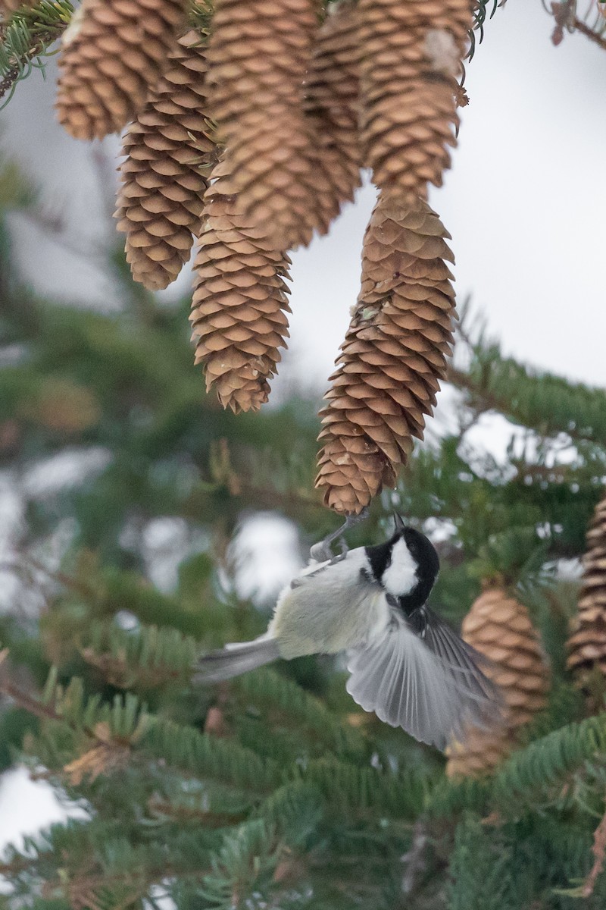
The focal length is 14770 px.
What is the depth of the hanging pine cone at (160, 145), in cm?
572.5
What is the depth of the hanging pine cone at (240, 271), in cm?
571.8
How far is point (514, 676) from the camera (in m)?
6.13
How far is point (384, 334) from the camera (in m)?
5.72
